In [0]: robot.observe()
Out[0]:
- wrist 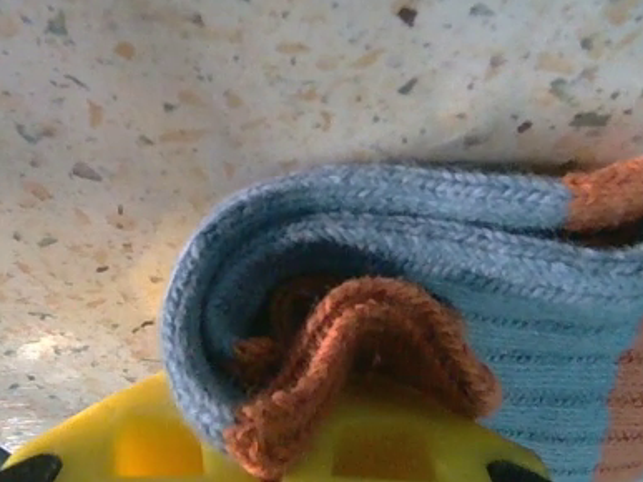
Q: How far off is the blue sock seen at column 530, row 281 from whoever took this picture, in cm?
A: Estimated at 7.3 centimeters.
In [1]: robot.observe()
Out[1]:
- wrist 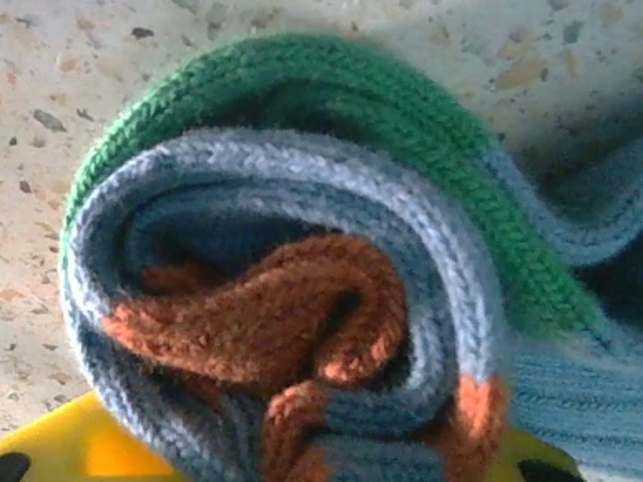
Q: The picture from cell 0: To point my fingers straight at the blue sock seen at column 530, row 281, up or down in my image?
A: Should be up.
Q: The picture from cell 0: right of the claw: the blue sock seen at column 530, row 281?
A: yep
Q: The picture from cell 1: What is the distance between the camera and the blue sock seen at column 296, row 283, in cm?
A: About 6.7 centimeters from the camera.
